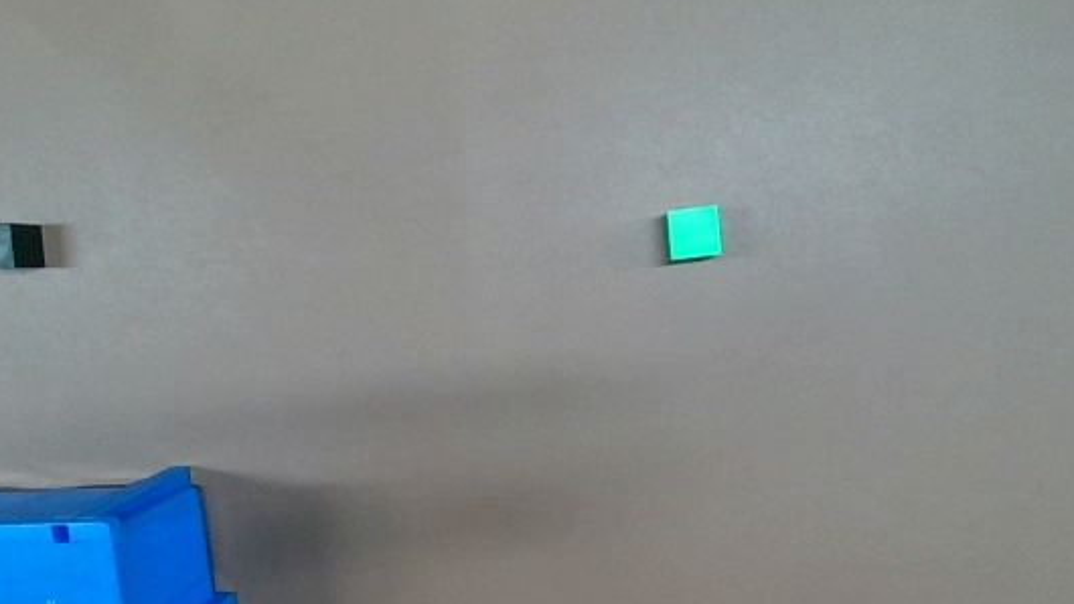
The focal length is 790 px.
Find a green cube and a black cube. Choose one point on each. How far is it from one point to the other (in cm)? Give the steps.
Green cube: pixel (694, 236), depth ≈ 56.5 cm
Black cube: pixel (7, 244), depth ≈ 61.7 cm
Difference across the image ≈ 53.4 cm
Depth difference = 61.7 - 56.5 = 5.2 cm
Distance = √(difference across the image² + depth difference²) = √(53.4² + 5.2²) = 53.7 cm
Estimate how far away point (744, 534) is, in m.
0.626
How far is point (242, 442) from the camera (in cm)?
66.4
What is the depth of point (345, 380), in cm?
64.1
